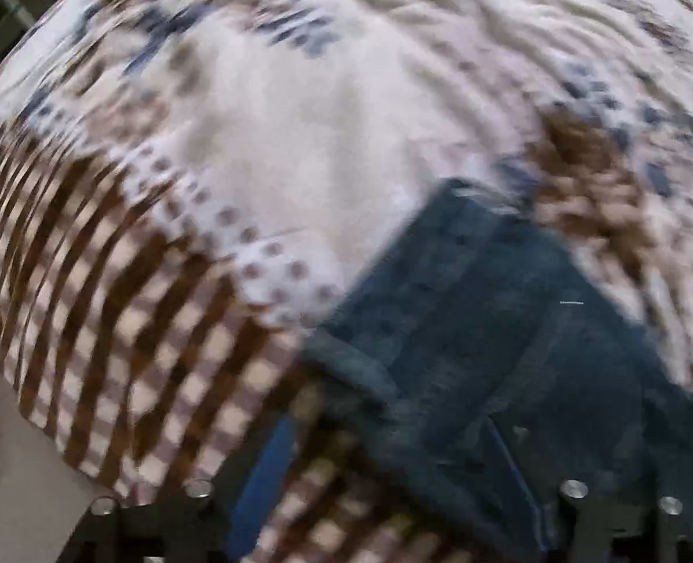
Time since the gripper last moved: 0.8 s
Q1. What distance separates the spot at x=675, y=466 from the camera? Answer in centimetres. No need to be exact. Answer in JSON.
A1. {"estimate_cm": 16}

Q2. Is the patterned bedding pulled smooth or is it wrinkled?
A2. The patterned bedding is wrinkled in places.

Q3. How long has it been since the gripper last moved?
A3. 0.8 s

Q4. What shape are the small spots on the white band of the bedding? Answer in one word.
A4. Round

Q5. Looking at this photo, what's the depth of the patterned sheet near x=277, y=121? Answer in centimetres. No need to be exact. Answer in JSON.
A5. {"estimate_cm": 22}

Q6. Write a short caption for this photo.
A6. Dark blue cloth on patterned bedding

